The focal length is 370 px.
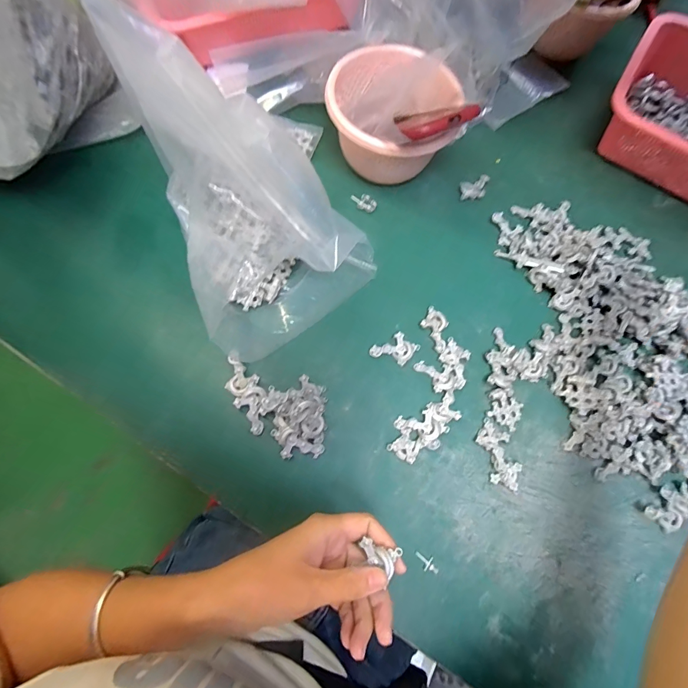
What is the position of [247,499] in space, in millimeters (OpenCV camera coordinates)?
(-88, 144, 351)

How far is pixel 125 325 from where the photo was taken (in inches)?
15.97

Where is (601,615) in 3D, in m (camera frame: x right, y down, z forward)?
(0.233, 0.245, 0.333)

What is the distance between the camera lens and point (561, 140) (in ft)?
1.69

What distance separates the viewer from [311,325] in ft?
1.28

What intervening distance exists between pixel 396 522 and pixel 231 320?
256mm

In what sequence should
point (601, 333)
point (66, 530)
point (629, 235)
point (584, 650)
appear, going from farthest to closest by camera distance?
point (66, 530) > point (629, 235) > point (601, 333) > point (584, 650)

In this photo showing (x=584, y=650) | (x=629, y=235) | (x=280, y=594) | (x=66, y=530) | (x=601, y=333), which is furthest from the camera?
(x=66, y=530)

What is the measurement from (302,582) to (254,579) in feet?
0.10

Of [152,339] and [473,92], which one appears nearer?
[152,339]

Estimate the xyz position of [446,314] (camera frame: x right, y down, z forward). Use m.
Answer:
(0.118, -0.034, 0.420)

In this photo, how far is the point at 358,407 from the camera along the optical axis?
0.38 metres

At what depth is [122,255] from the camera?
0.42m

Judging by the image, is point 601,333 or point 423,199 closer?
point 601,333

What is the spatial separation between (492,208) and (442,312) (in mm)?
161

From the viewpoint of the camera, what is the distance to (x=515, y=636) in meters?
0.33

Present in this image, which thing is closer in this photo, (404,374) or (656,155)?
(404,374)

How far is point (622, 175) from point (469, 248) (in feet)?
0.90

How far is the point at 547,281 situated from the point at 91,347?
504mm

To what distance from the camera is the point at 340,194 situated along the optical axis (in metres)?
0.46

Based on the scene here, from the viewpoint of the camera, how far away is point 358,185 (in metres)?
0.46

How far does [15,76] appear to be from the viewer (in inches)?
14.13

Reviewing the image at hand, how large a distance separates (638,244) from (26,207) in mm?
735
